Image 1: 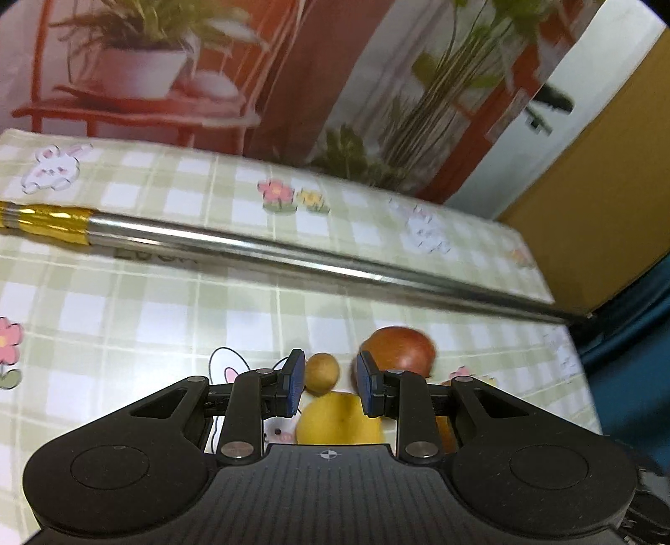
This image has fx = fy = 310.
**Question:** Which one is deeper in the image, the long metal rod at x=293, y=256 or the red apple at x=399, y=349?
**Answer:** the long metal rod

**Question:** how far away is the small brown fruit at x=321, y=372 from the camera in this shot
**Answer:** 20.5cm

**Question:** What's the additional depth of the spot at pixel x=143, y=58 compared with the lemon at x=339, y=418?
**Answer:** 14.3cm

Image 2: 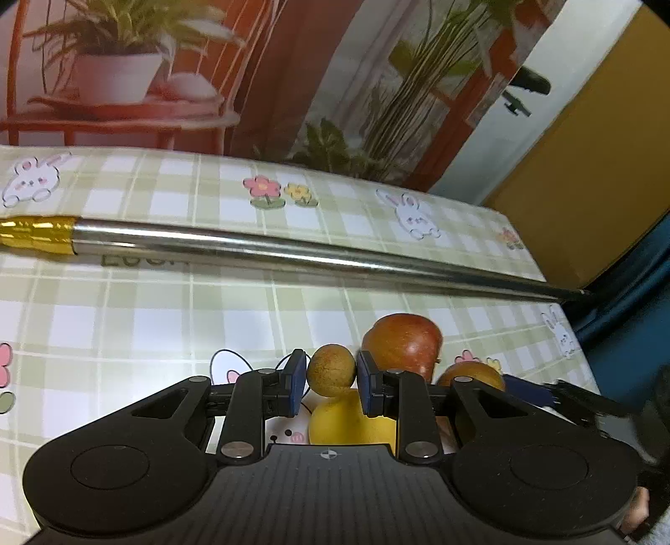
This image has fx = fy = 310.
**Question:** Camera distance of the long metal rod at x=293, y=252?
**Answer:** 23.9cm

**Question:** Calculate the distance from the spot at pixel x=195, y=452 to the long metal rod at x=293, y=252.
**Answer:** 19.4cm

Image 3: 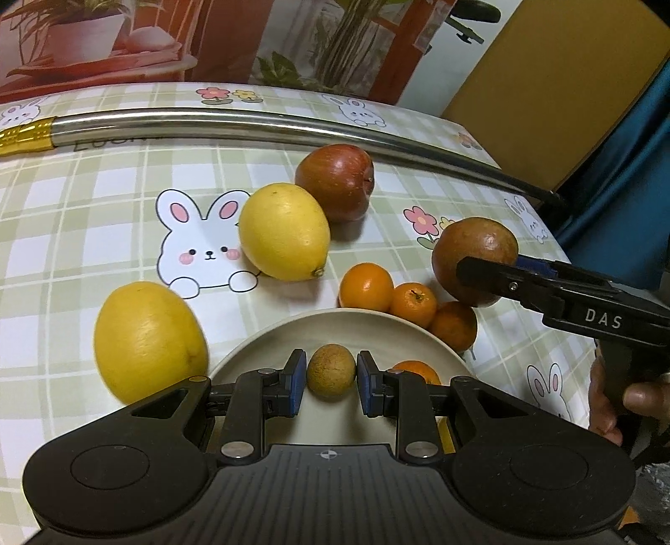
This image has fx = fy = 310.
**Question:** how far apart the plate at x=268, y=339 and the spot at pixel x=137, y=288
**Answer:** 6.7cm

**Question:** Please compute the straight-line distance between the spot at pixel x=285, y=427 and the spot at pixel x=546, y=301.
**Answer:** 14.2cm

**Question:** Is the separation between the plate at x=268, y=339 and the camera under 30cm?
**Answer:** yes

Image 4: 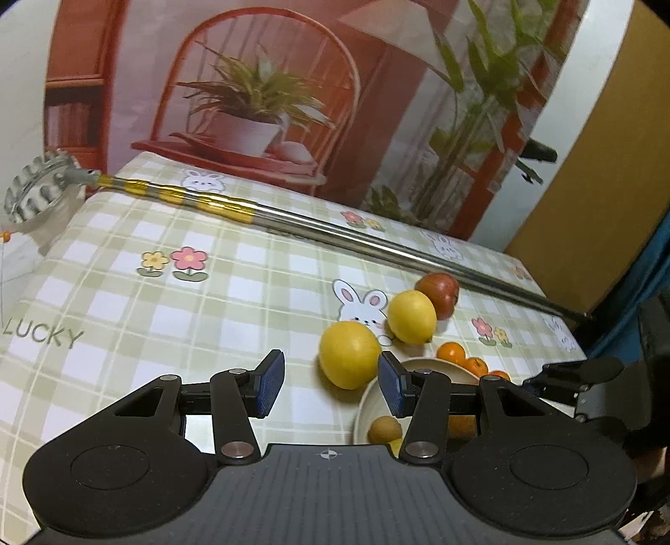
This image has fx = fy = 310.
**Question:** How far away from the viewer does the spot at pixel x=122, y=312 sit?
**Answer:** 23.2cm

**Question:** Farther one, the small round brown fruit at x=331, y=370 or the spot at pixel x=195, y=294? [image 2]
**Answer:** the spot at pixel x=195, y=294

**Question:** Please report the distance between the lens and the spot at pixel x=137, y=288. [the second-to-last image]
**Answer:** 11.3cm

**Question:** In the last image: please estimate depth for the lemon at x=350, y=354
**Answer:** 24.0cm

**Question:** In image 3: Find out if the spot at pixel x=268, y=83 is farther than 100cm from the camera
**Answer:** no

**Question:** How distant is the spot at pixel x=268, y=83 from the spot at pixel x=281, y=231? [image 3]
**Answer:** 53.9cm

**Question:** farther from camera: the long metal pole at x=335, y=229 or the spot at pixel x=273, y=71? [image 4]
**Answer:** the spot at pixel x=273, y=71

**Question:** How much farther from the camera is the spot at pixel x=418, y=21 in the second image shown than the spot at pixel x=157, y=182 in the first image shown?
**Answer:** 10.8cm

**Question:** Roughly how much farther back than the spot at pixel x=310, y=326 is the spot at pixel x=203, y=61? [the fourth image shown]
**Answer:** 16.0cm

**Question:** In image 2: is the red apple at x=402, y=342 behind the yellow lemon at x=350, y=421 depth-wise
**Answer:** yes

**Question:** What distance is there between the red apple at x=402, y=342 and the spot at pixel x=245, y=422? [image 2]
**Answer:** 14.3cm

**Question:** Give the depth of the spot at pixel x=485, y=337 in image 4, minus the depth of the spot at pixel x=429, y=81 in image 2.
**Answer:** -7.0cm

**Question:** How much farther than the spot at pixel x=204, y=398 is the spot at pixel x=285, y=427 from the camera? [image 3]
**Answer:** 5.5cm

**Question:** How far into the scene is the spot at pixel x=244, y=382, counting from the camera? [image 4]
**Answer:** 9.9cm

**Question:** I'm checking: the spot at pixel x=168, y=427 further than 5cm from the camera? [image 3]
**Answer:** yes

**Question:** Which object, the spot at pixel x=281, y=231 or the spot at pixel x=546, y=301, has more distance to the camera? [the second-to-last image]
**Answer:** the spot at pixel x=281, y=231

